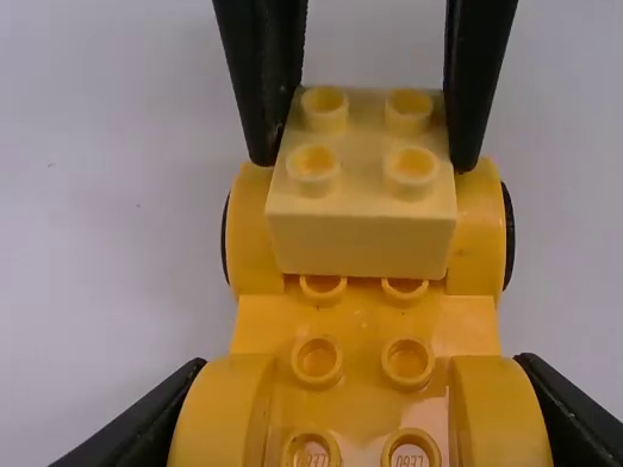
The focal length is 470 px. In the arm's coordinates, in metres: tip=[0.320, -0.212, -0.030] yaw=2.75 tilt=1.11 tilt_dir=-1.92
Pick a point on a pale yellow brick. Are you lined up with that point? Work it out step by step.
Pale yellow brick: pixel (361, 223)
Spot straight below the gripper: (366, 382)
Error right in the image ≈ 0.002 m
Error up in the image ≈ 0.016 m
Image right, in the arm's axes = (cos(yaw), sin(yaw)) = (cos(2.75), sin(2.75)) = (-0.924, 0.382)
Image up, in the arm's axes = (-sin(yaw), cos(yaw)) = (-0.382, -0.924)
Move = error right × image right + error up × image up = 0.002 × (-0.924, 0.382) + 0.016 × (-0.382, -0.924) = (-0.008, -0.014) m
Goal = tip + move = (0.320, -0.212) + (-0.008, -0.014) = (0.312, -0.226) m
Length of the move = √((-0.008)² + (-0.014)²) = 0.016 m
Lined up (within 0.02 m)? 0.016 < 0.02, so yes
